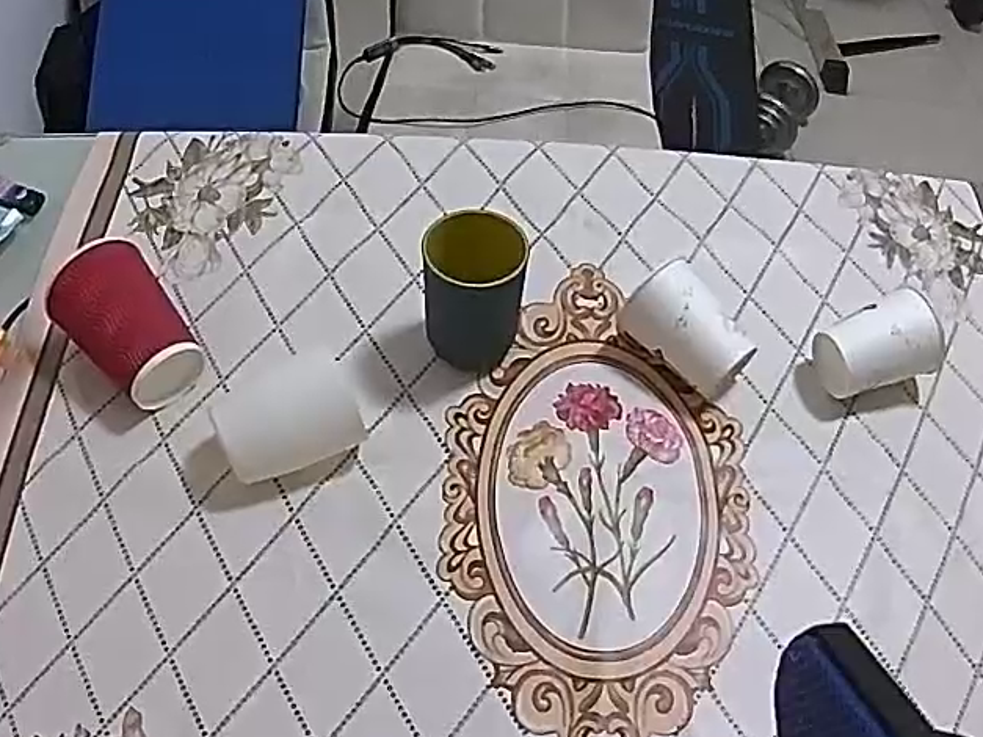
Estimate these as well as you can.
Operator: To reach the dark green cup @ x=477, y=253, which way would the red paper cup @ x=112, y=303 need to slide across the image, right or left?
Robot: Right
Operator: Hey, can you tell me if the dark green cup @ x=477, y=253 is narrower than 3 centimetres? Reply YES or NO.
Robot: NO
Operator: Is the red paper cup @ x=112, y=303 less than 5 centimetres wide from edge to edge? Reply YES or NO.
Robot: NO
